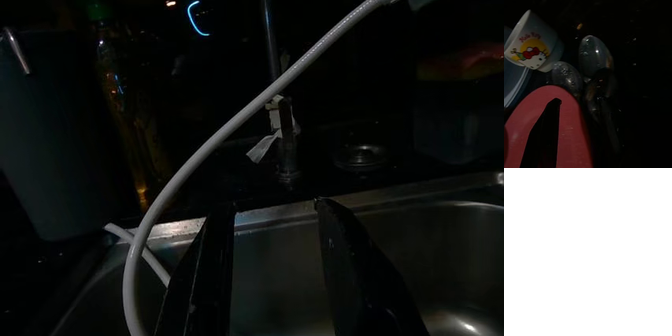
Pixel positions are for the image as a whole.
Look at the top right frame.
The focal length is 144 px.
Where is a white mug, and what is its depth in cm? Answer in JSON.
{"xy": [532, 41], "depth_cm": 20.9}
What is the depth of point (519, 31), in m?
0.20
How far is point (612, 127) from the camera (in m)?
0.07
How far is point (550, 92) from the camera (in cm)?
19.4
